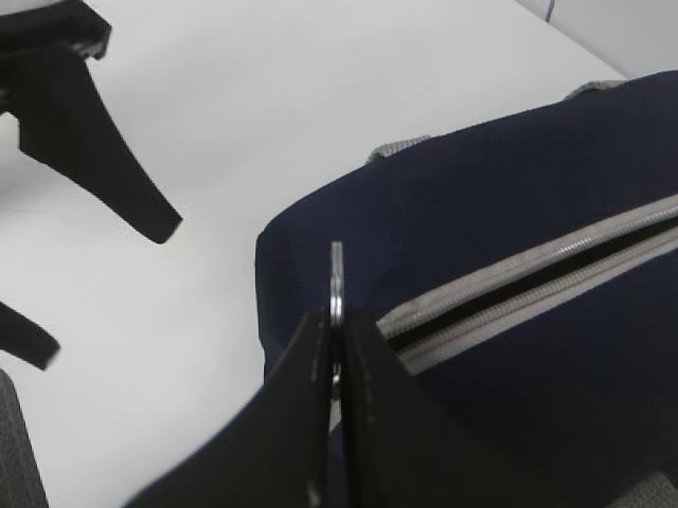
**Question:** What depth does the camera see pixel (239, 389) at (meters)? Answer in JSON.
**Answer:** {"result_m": 0.390}

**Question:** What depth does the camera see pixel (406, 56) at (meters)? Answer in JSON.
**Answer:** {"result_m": 0.556}

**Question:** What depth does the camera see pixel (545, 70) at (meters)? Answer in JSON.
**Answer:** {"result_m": 0.523}

